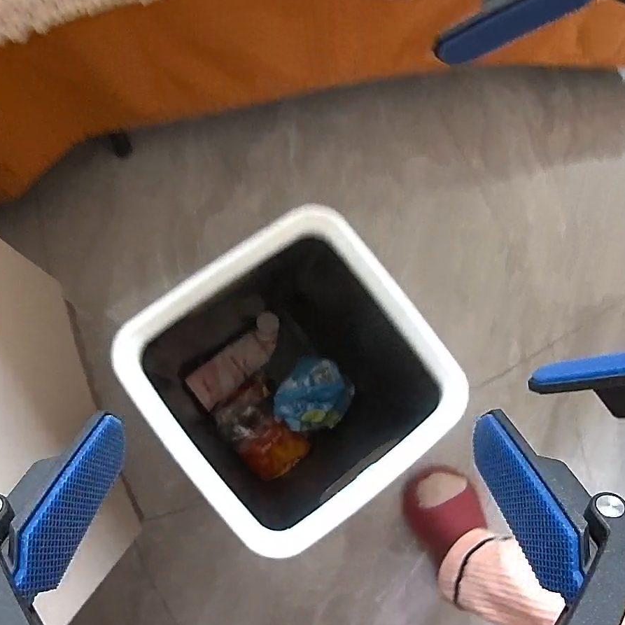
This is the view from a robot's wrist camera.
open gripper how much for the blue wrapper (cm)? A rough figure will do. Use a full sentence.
The breadth of the blue wrapper is about 8 cm.
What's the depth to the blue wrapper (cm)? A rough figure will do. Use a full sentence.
The camera is separated from the blue wrapper by 48 cm.
